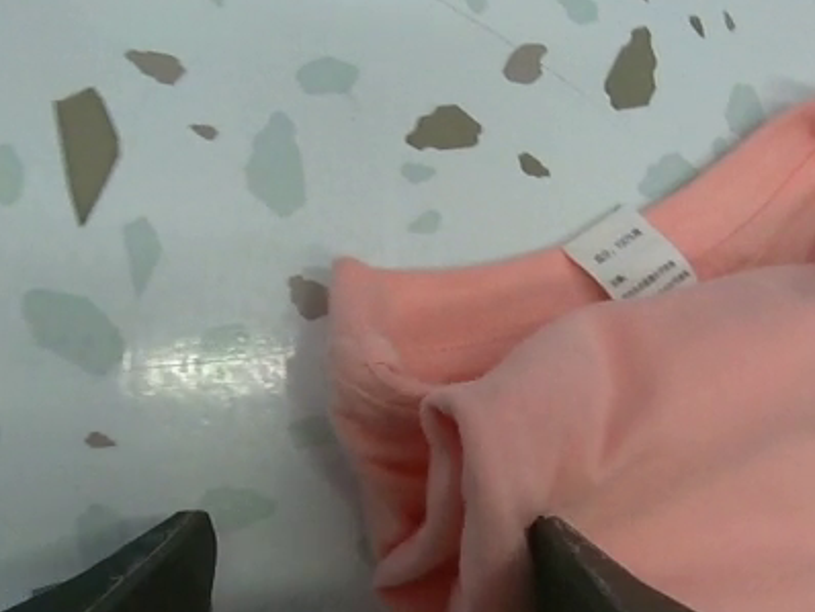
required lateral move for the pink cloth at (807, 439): Right.
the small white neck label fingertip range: 96 millimetres.
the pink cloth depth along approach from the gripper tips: 31 millimetres.
